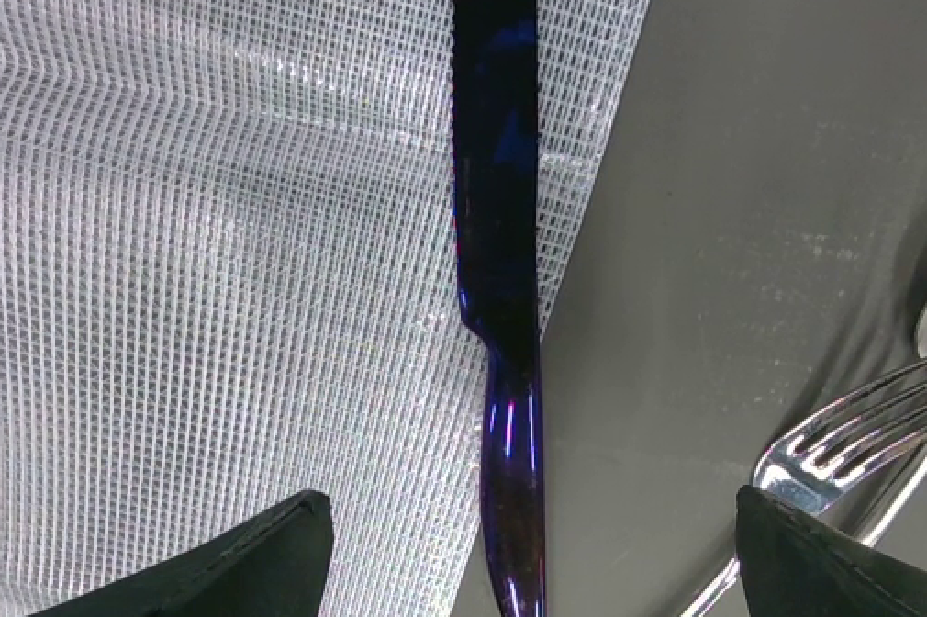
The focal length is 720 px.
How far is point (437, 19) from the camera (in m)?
0.151
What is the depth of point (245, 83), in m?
0.158
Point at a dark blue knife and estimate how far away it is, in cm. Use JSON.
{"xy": [492, 0], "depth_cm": 14.7}
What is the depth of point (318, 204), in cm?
16.7
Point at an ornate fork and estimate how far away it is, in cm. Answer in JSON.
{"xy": [832, 450], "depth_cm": 19.1}
